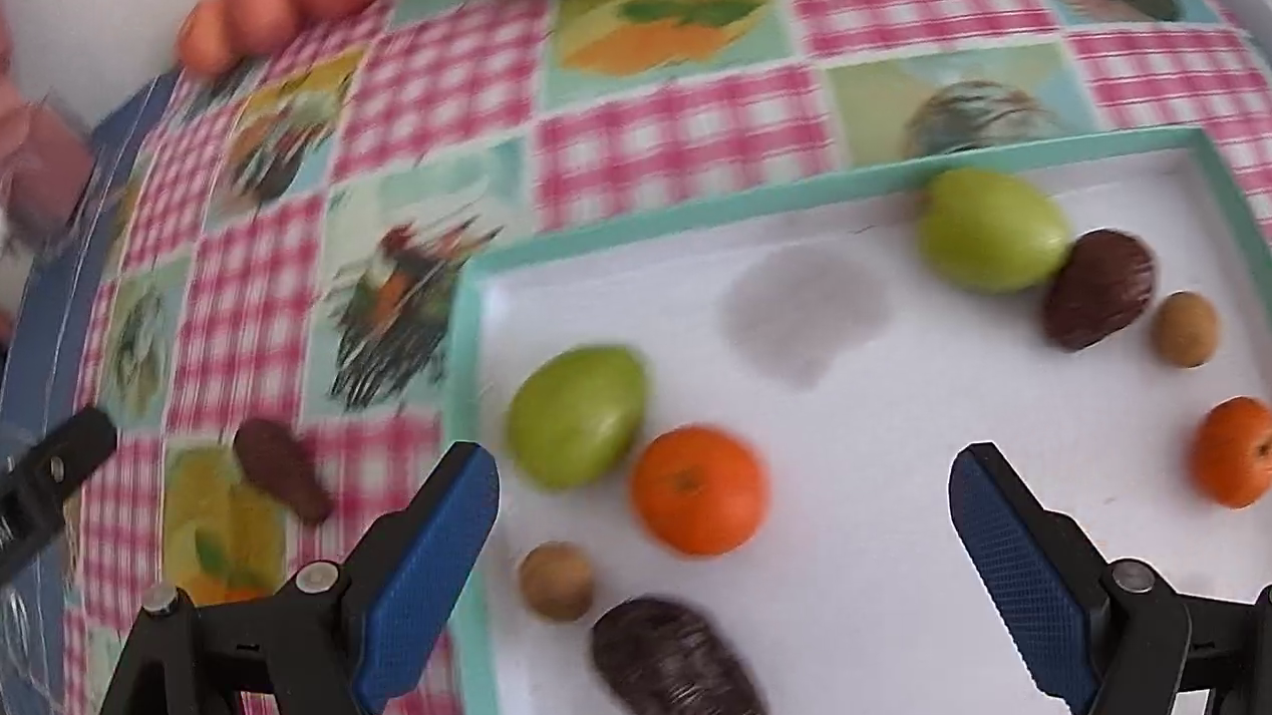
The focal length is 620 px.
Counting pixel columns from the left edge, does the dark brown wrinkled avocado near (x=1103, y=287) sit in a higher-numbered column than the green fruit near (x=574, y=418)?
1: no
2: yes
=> 2: yes
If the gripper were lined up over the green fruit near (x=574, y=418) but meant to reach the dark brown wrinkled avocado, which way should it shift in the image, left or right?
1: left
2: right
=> 2: right
